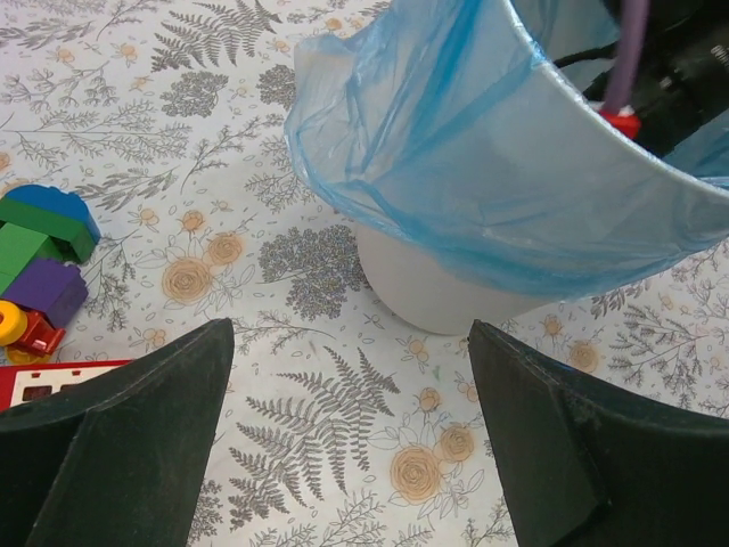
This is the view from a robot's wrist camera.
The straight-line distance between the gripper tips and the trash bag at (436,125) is 10 cm.
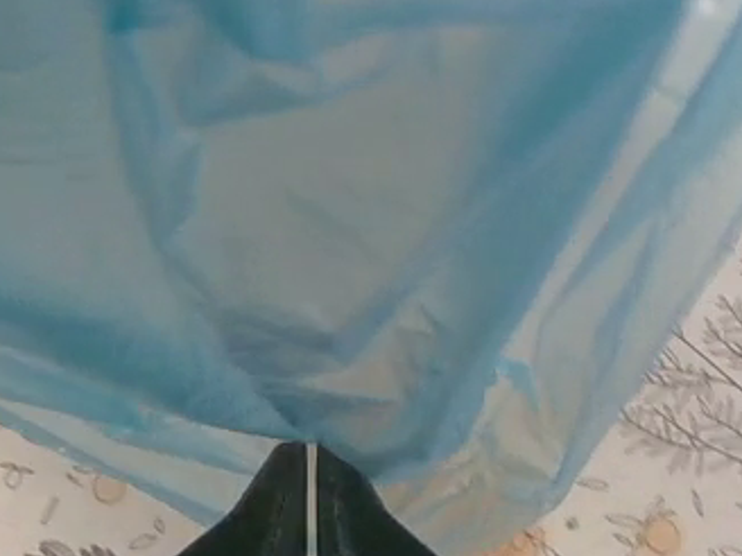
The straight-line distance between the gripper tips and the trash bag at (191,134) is 13 cm.
